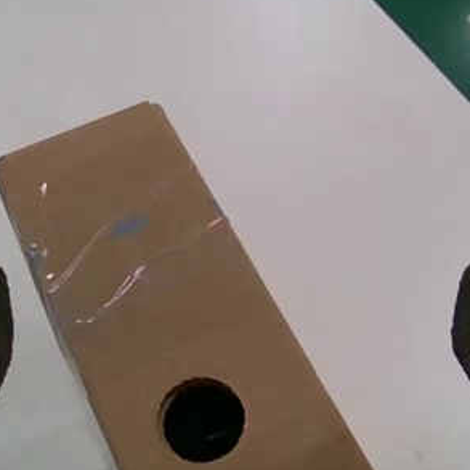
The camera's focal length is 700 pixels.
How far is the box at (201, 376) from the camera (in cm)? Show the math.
Physical size ≈ 5.0 cm
Opposite edges: (104, 434), (288, 326)
Size in pixels = √((288 − 104)² + (434 − 326)²) = 213 px
Distance from the camera = focal length × physical size ÷ size in pixels = 700 × 5.0 ÷ 213 = 16.4 cm
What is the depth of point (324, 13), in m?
0.550
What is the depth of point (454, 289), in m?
0.440
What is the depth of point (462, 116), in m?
0.502
